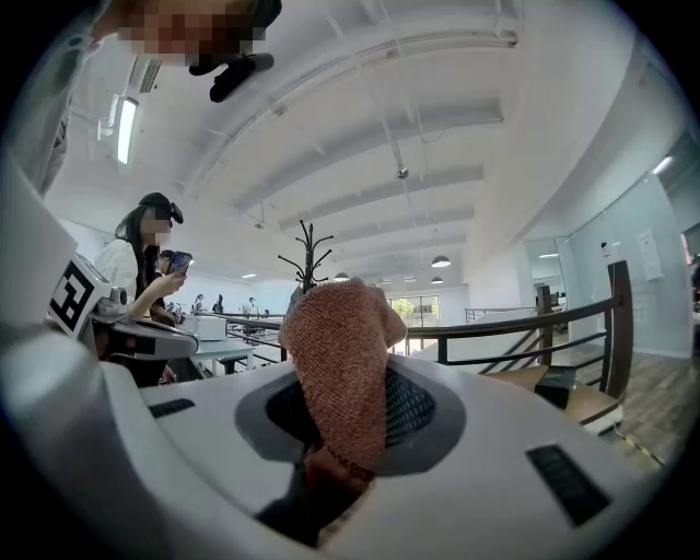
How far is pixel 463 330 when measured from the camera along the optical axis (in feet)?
2.967

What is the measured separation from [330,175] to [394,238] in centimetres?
325.4

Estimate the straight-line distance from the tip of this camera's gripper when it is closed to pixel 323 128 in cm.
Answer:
323.8

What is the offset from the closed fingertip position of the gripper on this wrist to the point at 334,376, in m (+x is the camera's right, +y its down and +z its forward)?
(-0.001, -0.008, -0.041)

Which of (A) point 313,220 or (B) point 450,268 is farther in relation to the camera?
(B) point 450,268

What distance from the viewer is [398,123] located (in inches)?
80.00

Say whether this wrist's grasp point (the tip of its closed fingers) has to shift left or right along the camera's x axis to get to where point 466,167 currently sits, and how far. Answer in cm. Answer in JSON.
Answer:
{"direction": "right", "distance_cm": 246.1}

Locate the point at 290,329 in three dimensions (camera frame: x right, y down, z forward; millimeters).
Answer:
(-28, 25, 70)

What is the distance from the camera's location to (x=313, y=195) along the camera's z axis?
3.835 metres

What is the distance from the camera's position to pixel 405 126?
2027mm

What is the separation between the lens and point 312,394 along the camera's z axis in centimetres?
6.4

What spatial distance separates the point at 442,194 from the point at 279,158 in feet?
12.233

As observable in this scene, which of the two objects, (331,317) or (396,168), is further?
(396,168)

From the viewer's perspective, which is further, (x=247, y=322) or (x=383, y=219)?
(x=383, y=219)

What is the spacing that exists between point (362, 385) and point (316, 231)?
573.2 cm

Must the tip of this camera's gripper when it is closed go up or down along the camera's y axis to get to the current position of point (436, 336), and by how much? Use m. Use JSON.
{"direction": "down", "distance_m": 0.353}

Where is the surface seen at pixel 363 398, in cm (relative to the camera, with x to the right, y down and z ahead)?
(0.6, 5.8, 6.6)

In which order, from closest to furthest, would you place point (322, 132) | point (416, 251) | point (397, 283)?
point (322, 132) < point (416, 251) < point (397, 283)

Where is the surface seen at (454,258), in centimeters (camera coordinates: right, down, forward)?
(412.5, -63.2, 599.9)

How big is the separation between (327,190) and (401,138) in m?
2.131

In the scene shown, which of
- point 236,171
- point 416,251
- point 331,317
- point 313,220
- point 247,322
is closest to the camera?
point 331,317

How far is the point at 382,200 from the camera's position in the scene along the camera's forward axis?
3.990 m

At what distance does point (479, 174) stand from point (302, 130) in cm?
365.7

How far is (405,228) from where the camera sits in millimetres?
4857

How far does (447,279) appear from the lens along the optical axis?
242.39 inches

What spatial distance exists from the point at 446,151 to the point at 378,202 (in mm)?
2021

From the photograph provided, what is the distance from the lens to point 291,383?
0.062 metres
